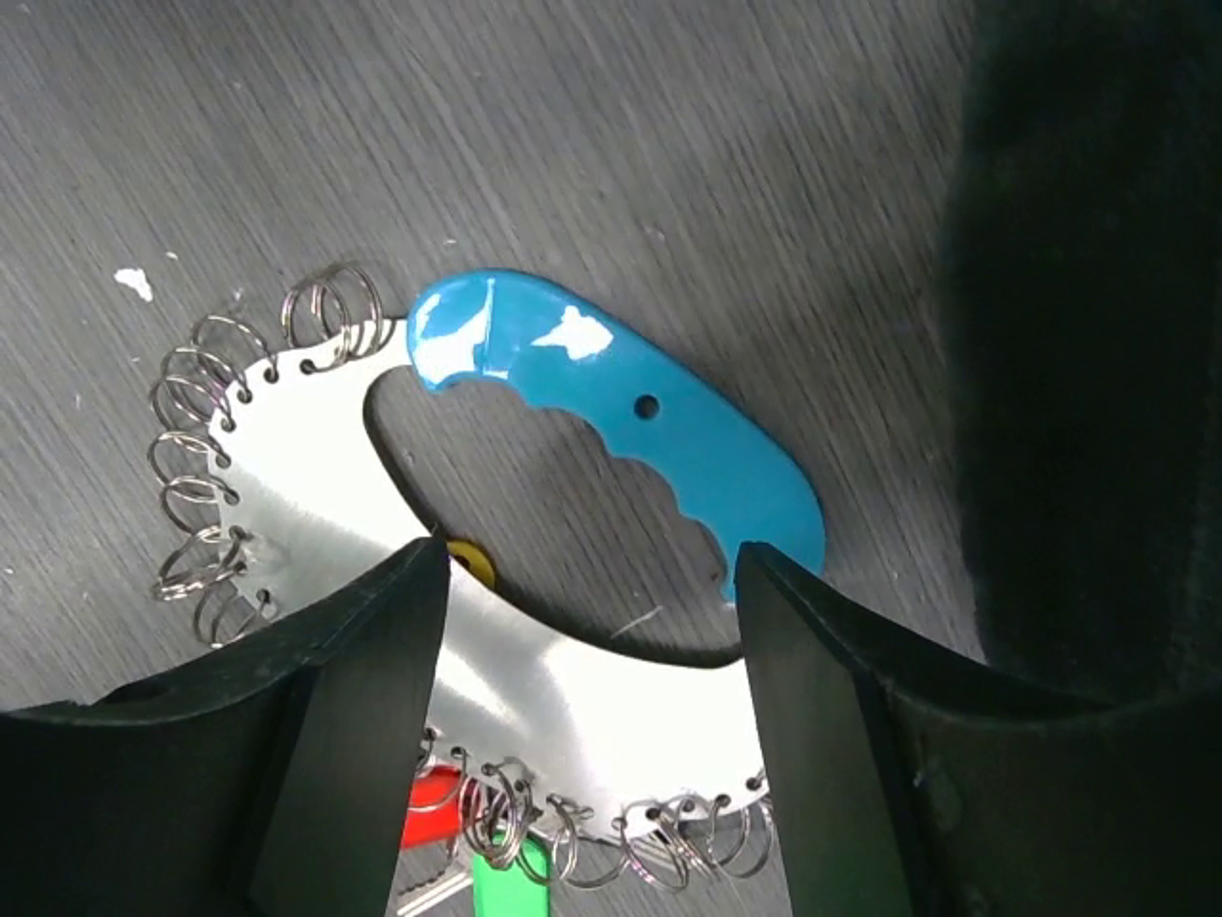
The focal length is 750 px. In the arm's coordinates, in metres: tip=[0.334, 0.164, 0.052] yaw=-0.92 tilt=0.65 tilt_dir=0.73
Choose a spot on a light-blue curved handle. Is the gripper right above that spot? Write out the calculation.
Light-blue curved handle: at (516, 329)
Going straight down, the gripper lands at: (602, 501)
Gap right in the image ~ -0.019 m
Gap up in the image ~ 0.042 m
Image right, in the arm's axes = (cos(yaw), sin(yaw)) = (cos(-0.92), sin(-0.92)) = (0.606, -0.796)
Image up, in the arm's axes = (-sin(yaw), cos(yaw)) = (0.796, 0.606)
Move = gap right * image right + gap up * image up = -0.019 * (0.606, -0.796) + 0.042 * (0.796, 0.606) = (0.022, 0.041) m
Goal = tip + move = (0.334, 0.164) + (0.022, 0.041) = (0.356, 0.205) m
Distance to move = sqrt(0.022**2 + 0.041**2) = 0.047 m
Lined up (within 0.02 m)? 0.047 >= 0.02, so no
